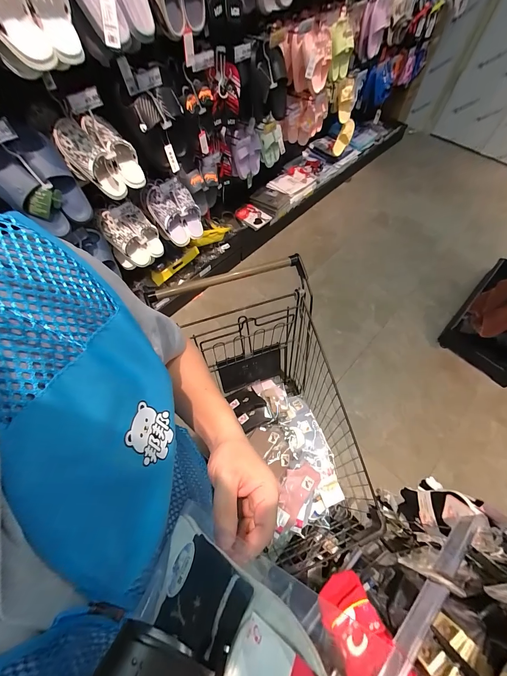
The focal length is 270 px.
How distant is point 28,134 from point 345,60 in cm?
160.2

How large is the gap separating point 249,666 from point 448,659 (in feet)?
1.433

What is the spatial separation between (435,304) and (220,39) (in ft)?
5.181

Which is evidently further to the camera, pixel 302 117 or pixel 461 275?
pixel 461 275

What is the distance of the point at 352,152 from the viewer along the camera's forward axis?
1.952m

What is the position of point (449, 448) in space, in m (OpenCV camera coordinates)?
(0.991, 0.555, 1.367)

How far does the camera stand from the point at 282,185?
1.815 meters

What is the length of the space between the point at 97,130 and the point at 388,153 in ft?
7.126

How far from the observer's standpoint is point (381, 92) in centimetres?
185.7

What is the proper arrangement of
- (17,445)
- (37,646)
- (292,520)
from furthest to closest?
(292,520)
(37,646)
(17,445)

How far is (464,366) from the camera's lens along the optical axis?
1.417 m

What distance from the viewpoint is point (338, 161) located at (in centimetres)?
194.1

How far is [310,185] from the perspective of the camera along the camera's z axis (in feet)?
6.071

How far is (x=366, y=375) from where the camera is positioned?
1710 millimetres

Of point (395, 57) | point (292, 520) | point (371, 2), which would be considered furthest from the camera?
point (395, 57)

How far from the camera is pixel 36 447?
0.181 meters

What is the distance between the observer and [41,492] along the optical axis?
184mm

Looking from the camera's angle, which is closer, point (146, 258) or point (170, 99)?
point (170, 99)

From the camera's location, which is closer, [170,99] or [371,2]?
[170,99]

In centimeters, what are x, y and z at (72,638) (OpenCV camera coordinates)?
(-15.0, 24.9, 22.5)

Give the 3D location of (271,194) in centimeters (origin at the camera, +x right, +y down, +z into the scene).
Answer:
(12.1, -94.1, 177.2)

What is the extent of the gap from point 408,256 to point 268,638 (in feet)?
7.088

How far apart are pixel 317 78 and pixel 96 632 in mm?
1950
